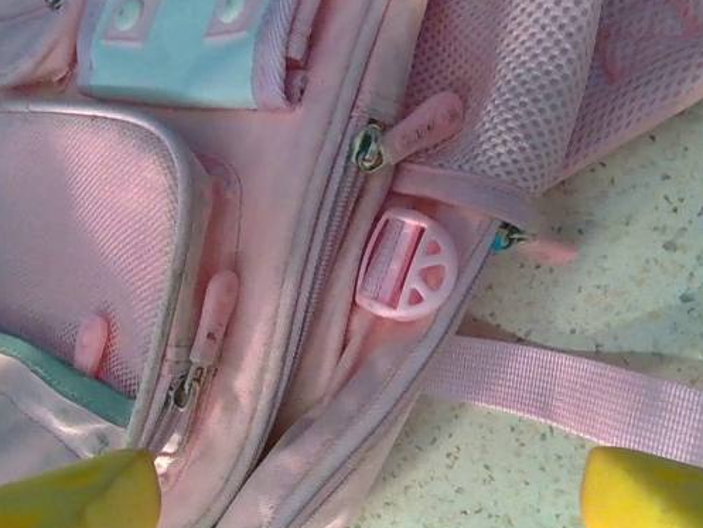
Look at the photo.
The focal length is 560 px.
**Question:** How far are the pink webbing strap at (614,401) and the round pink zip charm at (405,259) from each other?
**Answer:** 8.8 cm.

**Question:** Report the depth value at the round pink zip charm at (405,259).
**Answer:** 16.5 cm.

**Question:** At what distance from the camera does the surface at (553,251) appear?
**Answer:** 19.3 cm.

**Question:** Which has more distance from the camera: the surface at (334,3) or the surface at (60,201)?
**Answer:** The surface at (60,201).

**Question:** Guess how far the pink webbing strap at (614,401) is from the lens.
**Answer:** 18.3 cm.

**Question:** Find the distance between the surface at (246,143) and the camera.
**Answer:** 18.4 cm.

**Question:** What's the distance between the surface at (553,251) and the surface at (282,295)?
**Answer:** 9.6 cm.

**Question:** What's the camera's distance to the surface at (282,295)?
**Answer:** 17.1 cm.

